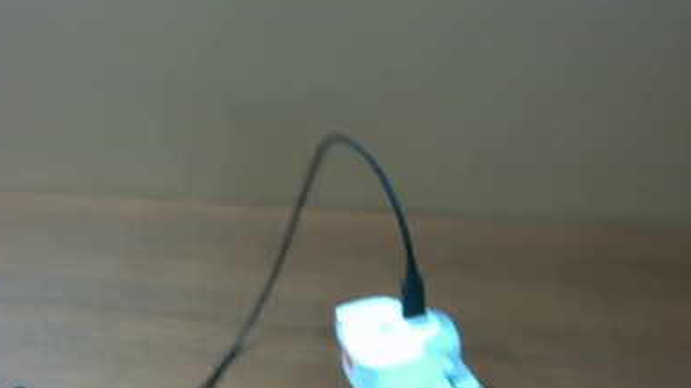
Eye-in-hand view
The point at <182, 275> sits 0.53 meters from the camera.
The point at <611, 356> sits 0.42 meters from the camera.
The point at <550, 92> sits 0.58 meters from the camera.
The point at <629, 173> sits 0.60 meters from the camera.
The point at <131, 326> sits 0.46 meters from the camera.
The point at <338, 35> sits 0.60 meters from the camera.
